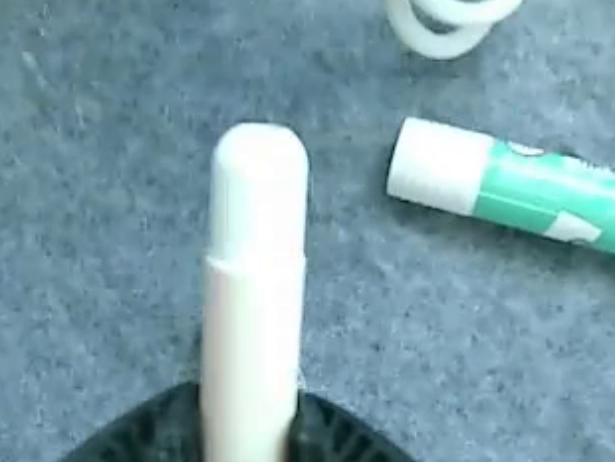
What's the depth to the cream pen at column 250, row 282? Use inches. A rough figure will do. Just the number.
4
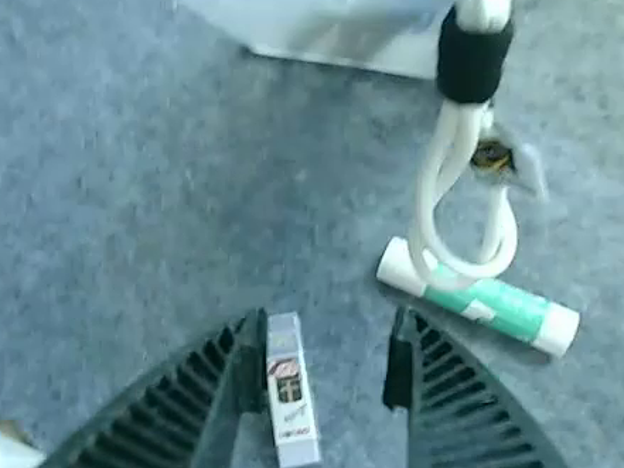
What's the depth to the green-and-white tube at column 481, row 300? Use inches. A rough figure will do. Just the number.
10
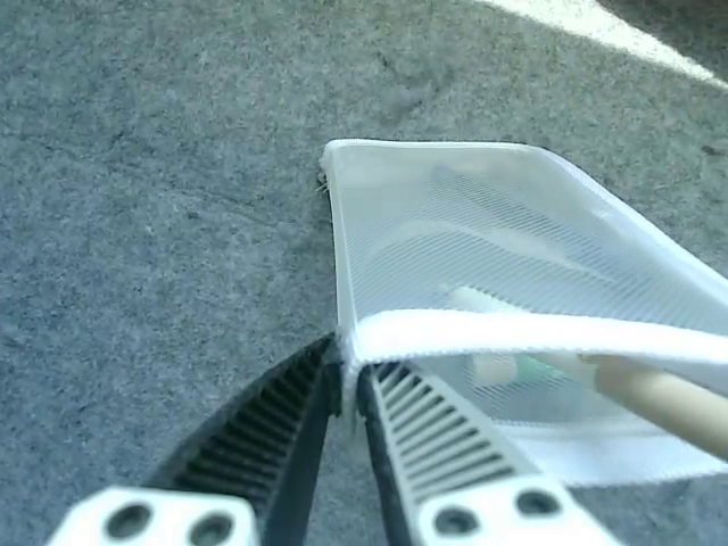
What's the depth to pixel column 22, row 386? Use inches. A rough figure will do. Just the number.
11
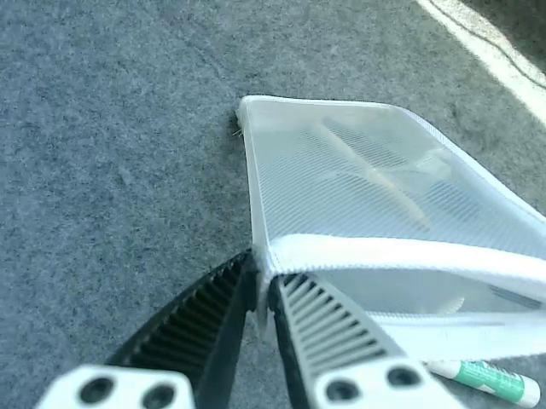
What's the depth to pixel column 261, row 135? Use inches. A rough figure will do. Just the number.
11
